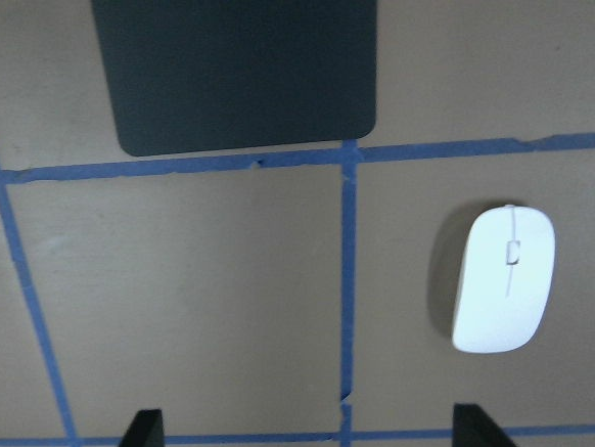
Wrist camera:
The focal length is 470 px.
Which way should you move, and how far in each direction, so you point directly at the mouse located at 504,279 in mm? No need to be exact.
right 143 millimeters, then up 21 millimeters
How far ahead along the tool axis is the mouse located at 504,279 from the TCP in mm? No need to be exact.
156 millimeters
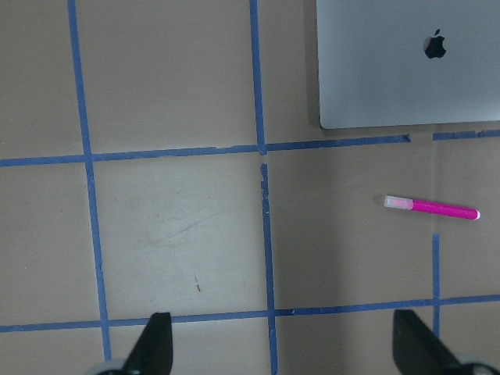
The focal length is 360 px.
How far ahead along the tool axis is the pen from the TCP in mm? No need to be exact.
337 millimeters
